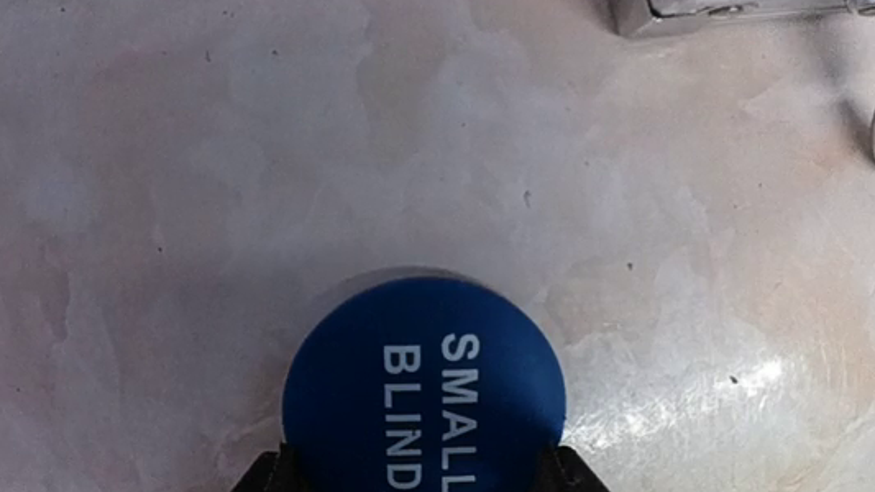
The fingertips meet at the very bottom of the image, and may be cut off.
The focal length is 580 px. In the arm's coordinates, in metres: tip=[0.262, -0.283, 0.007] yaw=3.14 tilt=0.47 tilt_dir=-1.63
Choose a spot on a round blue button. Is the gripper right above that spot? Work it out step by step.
Round blue button: at (424, 397)
Spot straight below the gripper: (416, 476)
Gap right in the image: about 0.001 m
Gap up in the image: about 0.016 m
Image right, in the arm's axes = (cos(yaw), sin(yaw)) = (cos(3.14), sin(3.14)) = (-1.000, 0.002)
Image up, in the arm's axes = (-sin(yaw), cos(yaw)) = (-0.002, -1.000)
Move = gap right * image right + gap up * image up = 0.001 * (-1.000, 0.002) + 0.016 * (-0.002, -1.000) = (-0.001, -0.016) m
New position = tip + move = (0.262, -0.283) + (-0.001, -0.016) = (0.261, -0.299) m
Length of the move = sqrt((-0.001)^2 + (-0.016)^2) = 0.016 m
Lined up (within 0.02 m)? 0.016 < 0.02, so yes
